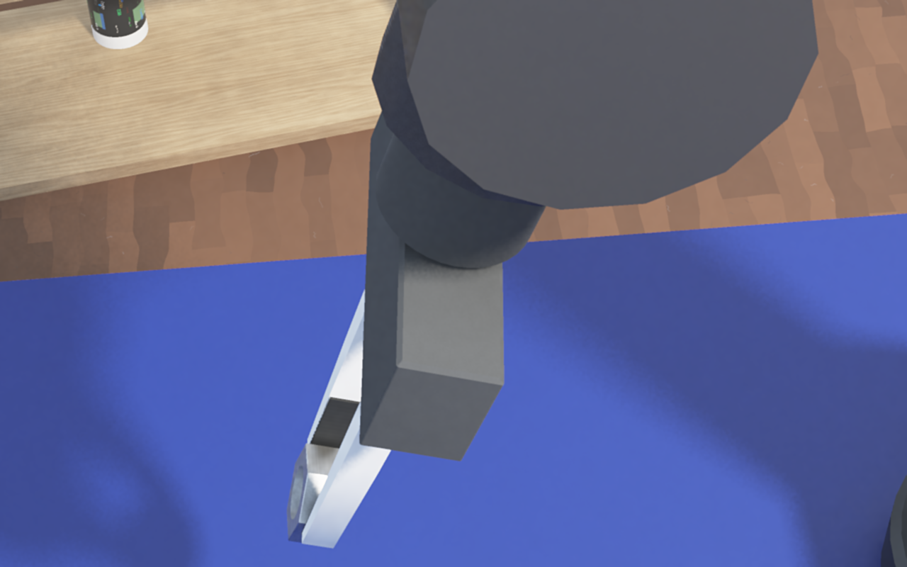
Of the point at (465, 440) and the point at (315, 489), which is a longer way from the camera?
Answer:
the point at (315, 489)
For this image, determine the depth of the point at (401, 463). Give it in cm. Round it.
Answer:
91 cm
How far away does the point at (317, 437) sit from the point where this was shot, in cm? Round it.
Answer:
76 cm
I'm checking: the point at (768, 64) further than 30 cm from the camera?
Answer:
yep
The point at (322, 429) — depth, in cm? Round it.
Answer:
76 cm
Distance of the point at (709, 61) from the lens, in cm? Round it.
Answer:
50 cm
